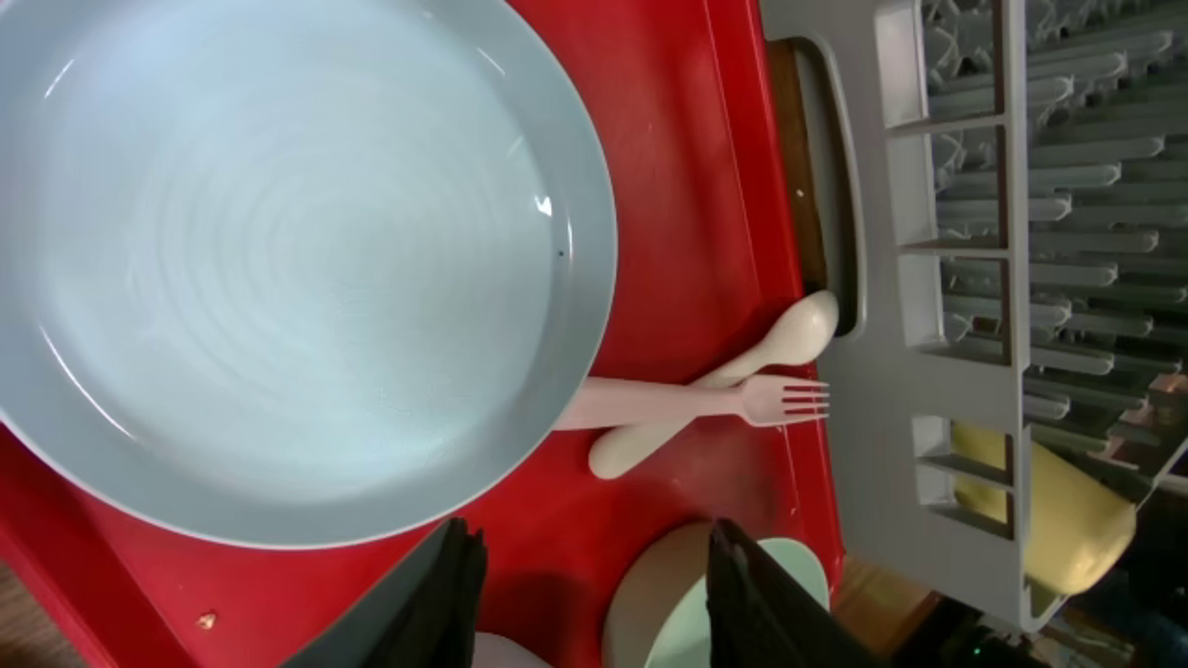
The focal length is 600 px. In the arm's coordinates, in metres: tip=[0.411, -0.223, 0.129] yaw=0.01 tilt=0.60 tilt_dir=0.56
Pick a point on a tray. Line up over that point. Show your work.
Tray: pixel (661, 58)
Where the gripper would land: (397, 380)
Error right in the image ≈ 0.109 m
Error up in the image ≈ 0.123 m
Image right, in the arm's axes = (cos(yaw), sin(yaw)) = (cos(0.01), sin(0.01)) = (1.000, 0.010)
Image up, in the arm's axes = (-sin(yaw), cos(yaw)) = (-0.010, 1.000)
Move = error right × image right + error up × image up = 0.109 × (1.000, 0.010) + 0.123 × (-0.010, 1.000) = (0.108, 0.124) m
New position = tip + move = (0.411, -0.223) + (0.108, 0.124) = (0.519, -0.099) m
Length of the move = √(0.108² + 0.124²) = 0.164 m
Lined up already (within 0.02 m)? 0.164 ≥ 0.02, so no
